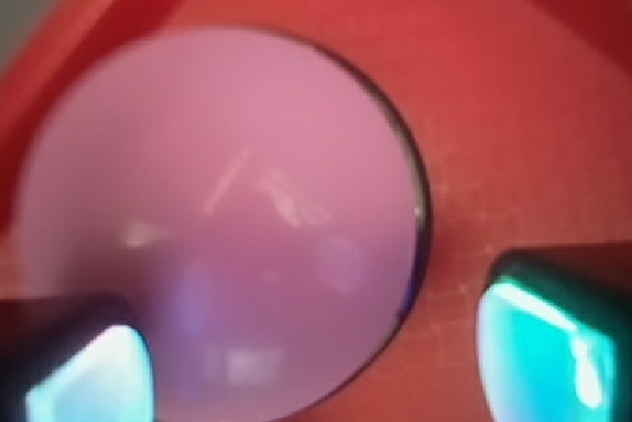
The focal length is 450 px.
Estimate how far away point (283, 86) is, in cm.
8.2
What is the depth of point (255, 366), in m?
0.077
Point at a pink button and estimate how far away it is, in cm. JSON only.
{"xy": [220, 221], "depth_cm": 7.9}
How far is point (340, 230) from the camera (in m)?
0.080
